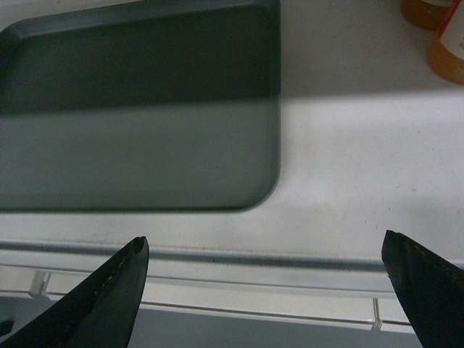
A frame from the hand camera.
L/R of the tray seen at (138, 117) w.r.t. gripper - Left.
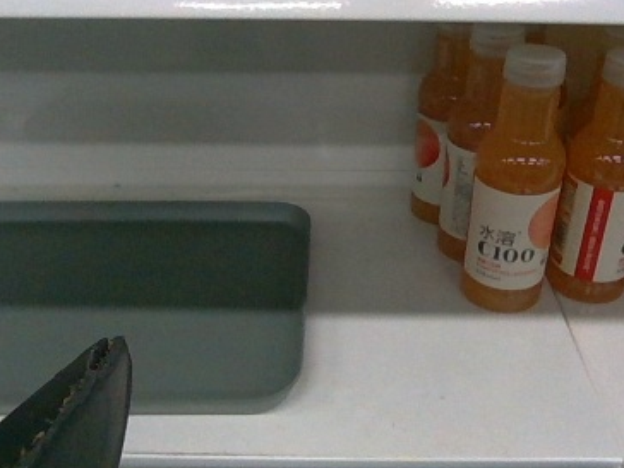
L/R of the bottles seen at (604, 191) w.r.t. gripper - Right.
